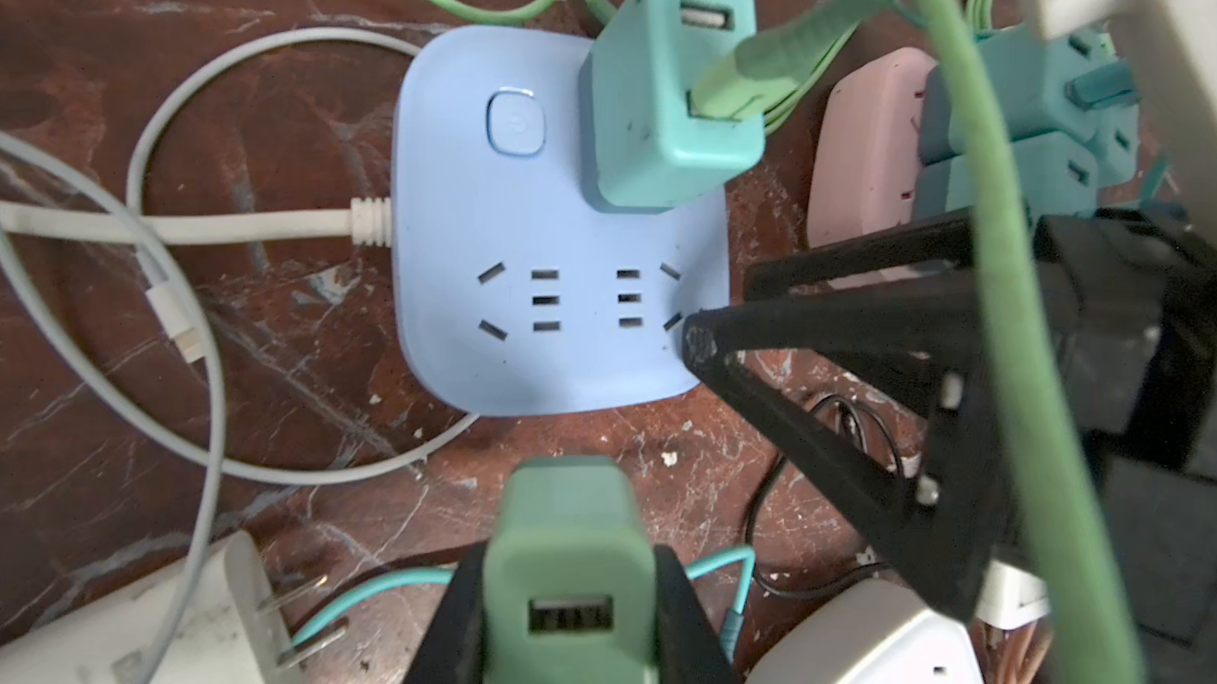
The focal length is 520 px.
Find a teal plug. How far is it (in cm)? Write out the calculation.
Pixel: (567, 561)
Edges: (483, 602), (656, 602)
Size in the image = 656 - 483 = 173 px
Physical size: about 2.5 cm
Depth = focal length * physical size / size in the image = 520 * 2.5 / 173 = 7.5 cm
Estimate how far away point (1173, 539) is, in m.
0.080
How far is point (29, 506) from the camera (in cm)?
11.9
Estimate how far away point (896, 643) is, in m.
0.183
